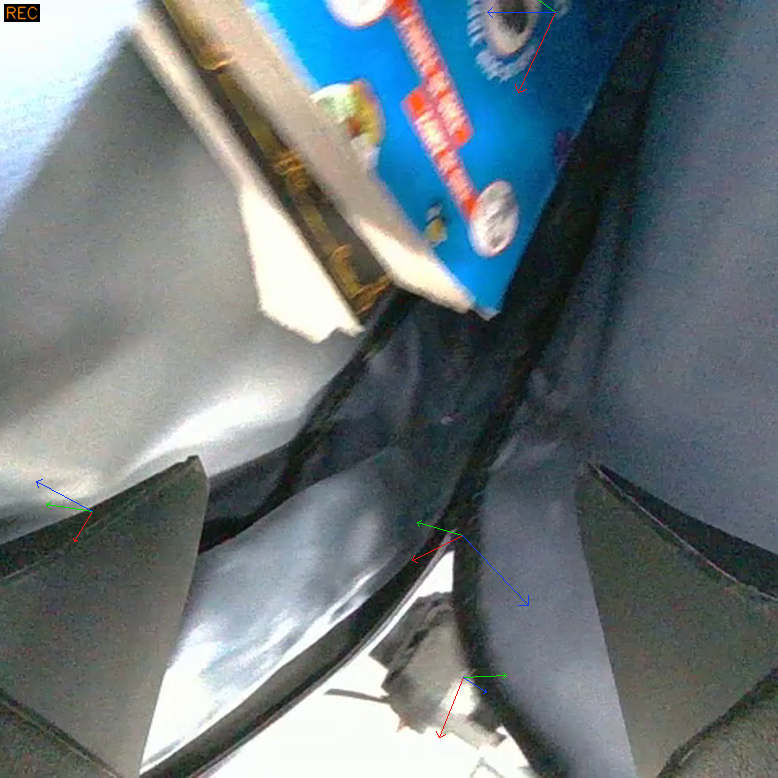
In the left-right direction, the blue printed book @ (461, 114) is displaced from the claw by 2 cm to the right.
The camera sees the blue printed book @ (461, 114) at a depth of 17 cm.
